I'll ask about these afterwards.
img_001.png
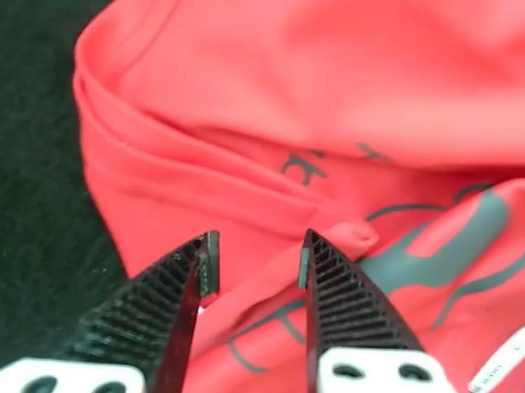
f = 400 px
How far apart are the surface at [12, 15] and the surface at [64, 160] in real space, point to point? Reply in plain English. It's about 6 cm.
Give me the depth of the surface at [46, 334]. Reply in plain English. Close to 19 cm.
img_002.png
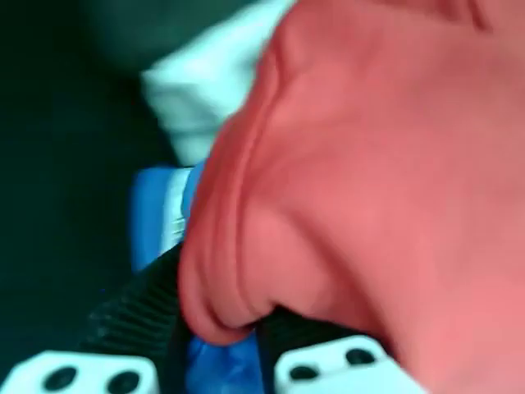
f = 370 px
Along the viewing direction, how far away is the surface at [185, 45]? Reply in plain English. It's 16 cm away.
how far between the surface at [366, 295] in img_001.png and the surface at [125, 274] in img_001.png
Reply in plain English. The distance is about 12 cm.
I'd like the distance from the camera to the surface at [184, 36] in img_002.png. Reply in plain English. Approximately 16 cm.
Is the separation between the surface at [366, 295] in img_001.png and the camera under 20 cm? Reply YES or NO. YES
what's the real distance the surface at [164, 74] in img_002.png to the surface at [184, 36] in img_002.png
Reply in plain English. Somewhere around 2 cm.
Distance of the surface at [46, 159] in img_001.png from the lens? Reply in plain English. That's 18 cm.
